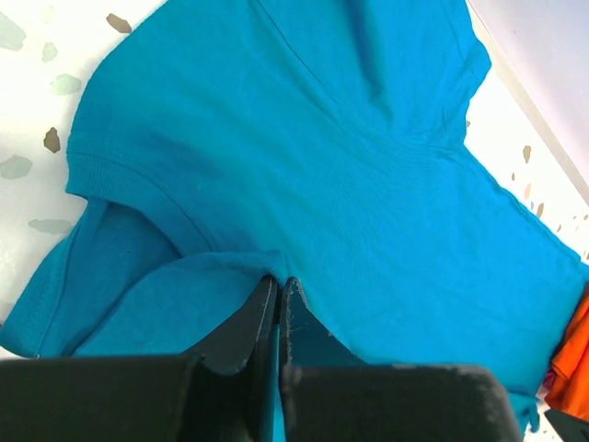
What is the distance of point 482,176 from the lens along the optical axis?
31.7 centimetres

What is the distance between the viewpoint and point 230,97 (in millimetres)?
187

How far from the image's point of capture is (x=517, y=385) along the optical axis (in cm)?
45.1

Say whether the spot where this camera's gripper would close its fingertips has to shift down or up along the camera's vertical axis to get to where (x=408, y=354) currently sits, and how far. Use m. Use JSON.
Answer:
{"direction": "down", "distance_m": 0.092}

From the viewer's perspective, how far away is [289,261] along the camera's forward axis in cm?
23.0

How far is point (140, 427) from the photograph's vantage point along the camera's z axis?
29 mm

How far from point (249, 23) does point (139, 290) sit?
150mm

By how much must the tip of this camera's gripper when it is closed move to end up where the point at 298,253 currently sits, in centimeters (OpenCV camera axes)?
(0.7, -0.5, 8.6)

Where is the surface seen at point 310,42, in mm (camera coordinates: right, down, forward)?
(6, -103, 204)

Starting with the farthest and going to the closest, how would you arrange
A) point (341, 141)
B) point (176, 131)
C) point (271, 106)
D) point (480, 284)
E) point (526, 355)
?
point (526, 355), point (480, 284), point (341, 141), point (271, 106), point (176, 131)

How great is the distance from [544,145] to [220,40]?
345 millimetres

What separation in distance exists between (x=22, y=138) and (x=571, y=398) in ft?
2.066

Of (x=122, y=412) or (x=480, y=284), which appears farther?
(x=480, y=284)

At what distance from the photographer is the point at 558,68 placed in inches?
12.94

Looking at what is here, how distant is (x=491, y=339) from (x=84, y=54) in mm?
436

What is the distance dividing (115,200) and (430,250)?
9.54 inches

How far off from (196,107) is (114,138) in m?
0.043

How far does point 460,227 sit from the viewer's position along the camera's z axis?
0.317 m

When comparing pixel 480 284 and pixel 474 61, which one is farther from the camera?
pixel 480 284

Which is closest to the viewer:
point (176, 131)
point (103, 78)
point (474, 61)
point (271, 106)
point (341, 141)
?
point (103, 78)

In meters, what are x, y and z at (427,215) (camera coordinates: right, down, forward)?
(0.103, -0.007, 0.290)

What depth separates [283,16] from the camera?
19.2 cm

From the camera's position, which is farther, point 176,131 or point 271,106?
point 271,106

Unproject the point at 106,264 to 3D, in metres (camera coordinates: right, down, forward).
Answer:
(-0.096, 0.020, 0.176)

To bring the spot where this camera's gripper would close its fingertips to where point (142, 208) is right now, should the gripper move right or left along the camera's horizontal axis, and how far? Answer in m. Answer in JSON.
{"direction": "left", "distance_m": 0.065}

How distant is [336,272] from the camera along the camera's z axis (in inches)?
10.01

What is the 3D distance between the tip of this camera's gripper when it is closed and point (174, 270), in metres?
0.071
